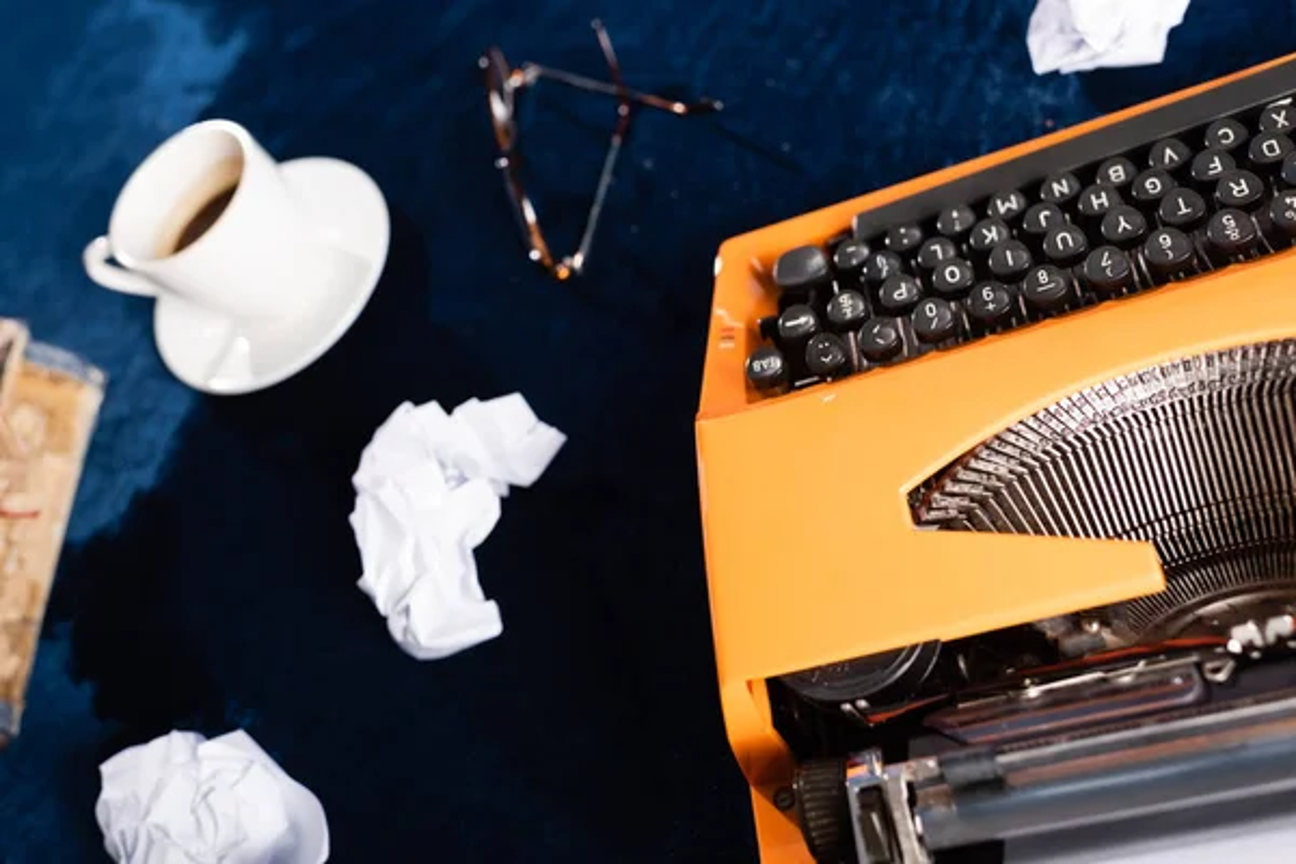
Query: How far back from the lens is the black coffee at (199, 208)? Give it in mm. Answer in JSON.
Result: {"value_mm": 953}
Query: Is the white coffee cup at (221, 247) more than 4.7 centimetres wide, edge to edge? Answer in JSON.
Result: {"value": true}
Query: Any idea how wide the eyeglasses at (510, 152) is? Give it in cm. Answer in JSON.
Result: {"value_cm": 11.4}
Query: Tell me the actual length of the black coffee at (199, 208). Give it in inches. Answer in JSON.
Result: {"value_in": 2.1}
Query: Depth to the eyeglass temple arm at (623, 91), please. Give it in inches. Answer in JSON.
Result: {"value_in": 40.1}
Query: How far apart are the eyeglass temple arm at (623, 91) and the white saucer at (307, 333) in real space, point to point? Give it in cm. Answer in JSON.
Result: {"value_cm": 19.0}
